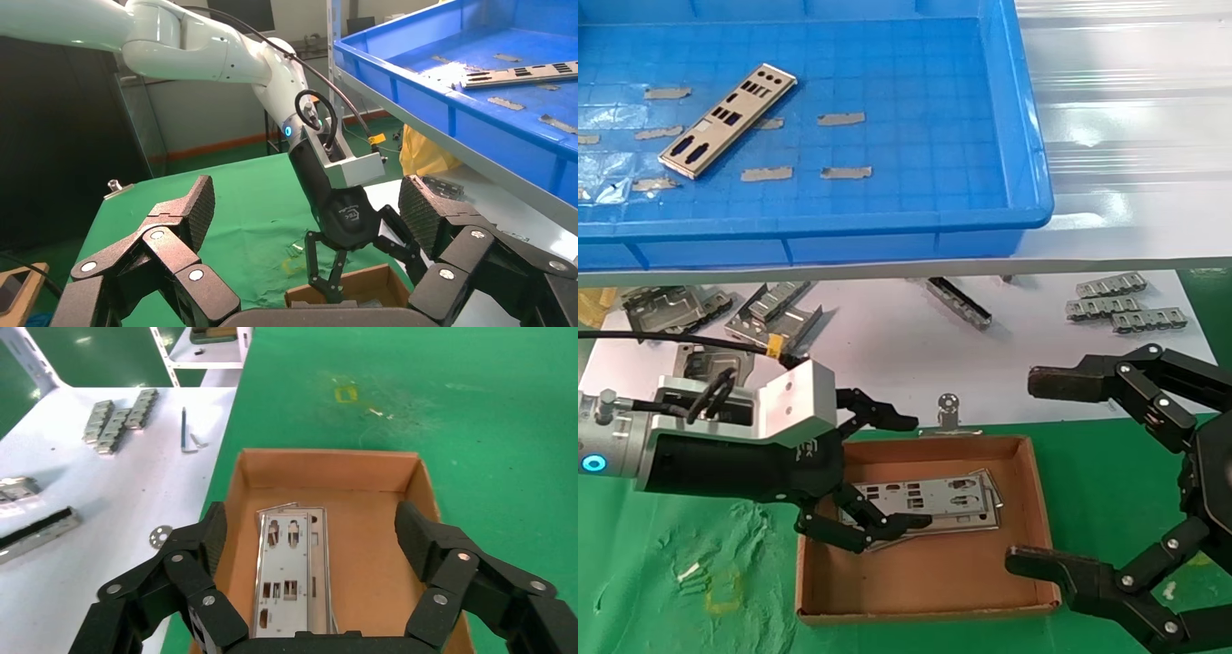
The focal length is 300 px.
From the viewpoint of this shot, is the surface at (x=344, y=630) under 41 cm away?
yes
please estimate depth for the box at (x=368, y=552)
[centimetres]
28.5
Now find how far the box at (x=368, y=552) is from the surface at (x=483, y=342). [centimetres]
46.1
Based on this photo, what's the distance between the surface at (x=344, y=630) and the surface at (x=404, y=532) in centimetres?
13.9
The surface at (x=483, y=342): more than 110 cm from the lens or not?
no
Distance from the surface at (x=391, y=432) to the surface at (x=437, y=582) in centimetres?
31.9
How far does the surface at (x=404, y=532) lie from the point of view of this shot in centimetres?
14.5
